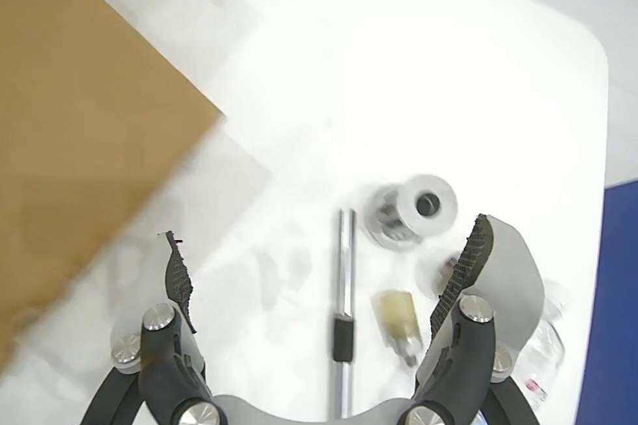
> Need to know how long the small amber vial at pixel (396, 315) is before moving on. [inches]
2.6
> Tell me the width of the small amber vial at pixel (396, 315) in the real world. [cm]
3.0
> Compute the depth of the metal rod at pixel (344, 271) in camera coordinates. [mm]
267
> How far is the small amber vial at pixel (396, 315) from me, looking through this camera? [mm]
249
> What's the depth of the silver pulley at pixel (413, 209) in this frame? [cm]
22.0
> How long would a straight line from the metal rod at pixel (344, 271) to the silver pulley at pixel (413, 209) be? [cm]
8.4
